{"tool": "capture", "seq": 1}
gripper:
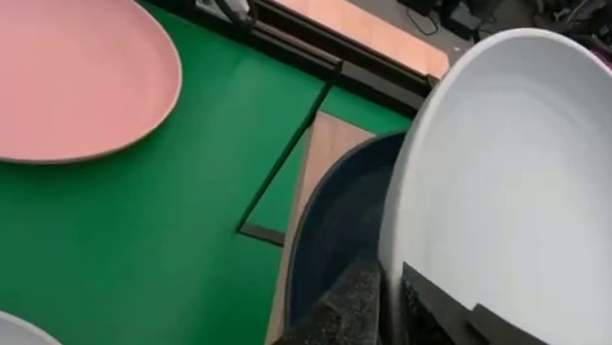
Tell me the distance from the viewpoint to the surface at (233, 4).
Approximately 43.3 cm

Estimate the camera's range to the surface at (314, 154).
Approximately 20.0 cm

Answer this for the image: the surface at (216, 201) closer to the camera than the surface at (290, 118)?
Yes

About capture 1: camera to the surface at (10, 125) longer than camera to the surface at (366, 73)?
No

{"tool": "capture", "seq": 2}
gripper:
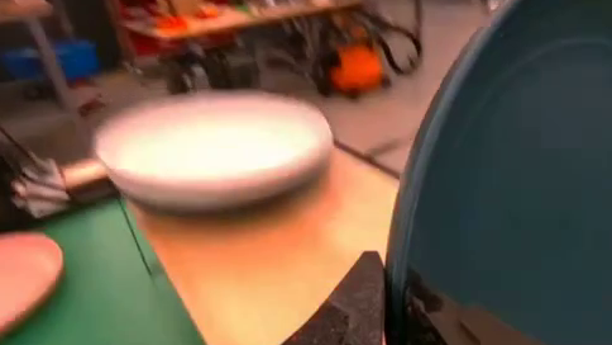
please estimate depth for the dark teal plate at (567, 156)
Approximately 12.7 cm

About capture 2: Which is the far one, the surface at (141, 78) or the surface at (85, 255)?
The surface at (141, 78)

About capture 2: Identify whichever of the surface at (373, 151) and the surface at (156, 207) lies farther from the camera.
The surface at (373, 151)

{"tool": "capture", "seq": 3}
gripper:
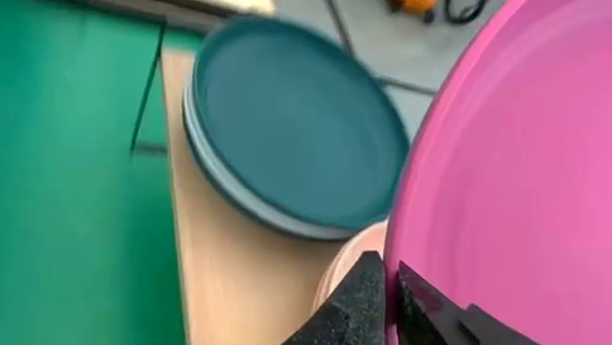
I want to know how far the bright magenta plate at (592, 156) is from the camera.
Approximately 13.0 cm

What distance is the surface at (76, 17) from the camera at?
Approximately 53.3 cm

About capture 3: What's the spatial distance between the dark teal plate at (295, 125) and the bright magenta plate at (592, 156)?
Approximately 22.0 cm

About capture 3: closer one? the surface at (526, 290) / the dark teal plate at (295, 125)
The surface at (526, 290)

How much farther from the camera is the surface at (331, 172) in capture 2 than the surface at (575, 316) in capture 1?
21.8 cm

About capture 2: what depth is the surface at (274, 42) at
Approximately 384.5 cm

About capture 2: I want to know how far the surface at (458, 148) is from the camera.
Approximately 11.4 cm

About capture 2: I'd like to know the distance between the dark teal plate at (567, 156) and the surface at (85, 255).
Approximately 57.0 cm

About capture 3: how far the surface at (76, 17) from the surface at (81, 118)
Approximately 15.6 cm

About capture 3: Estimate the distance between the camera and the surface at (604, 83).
Approximately 12.7 cm

